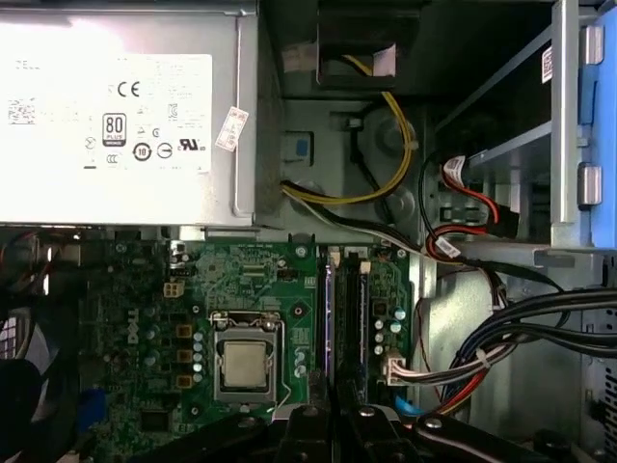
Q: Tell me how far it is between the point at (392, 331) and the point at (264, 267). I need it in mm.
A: Roughly 102 mm.
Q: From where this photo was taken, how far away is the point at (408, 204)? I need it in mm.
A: Its depth is about 288 mm.
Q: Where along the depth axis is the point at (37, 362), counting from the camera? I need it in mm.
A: 202 mm.
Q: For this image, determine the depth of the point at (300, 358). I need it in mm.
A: The point at (300, 358) sits about 270 mm away.
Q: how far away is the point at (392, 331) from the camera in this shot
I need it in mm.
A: Around 270 mm.
